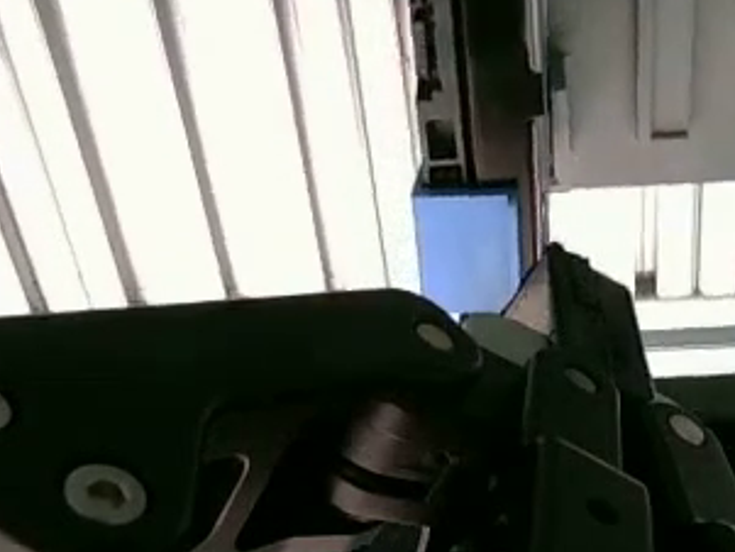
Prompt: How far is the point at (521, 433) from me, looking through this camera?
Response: 4.2 inches.

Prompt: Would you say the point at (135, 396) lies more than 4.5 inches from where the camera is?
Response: No.

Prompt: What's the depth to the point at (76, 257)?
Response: 15.4 inches.

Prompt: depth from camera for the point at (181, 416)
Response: 3.4 inches.

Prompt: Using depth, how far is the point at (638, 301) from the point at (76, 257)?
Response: 8.5 inches.

